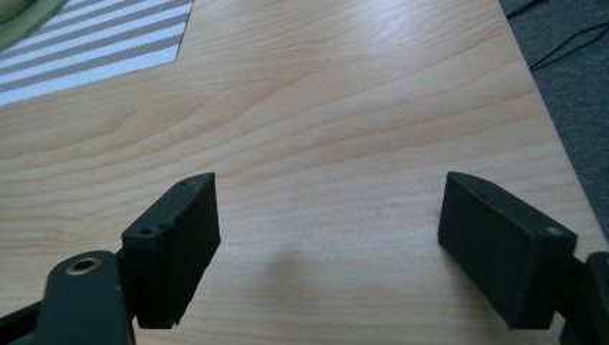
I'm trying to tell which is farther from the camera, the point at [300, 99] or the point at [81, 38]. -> The point at [81, 38]
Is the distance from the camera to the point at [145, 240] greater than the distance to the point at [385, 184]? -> Nope
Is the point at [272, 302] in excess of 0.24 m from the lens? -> Nope
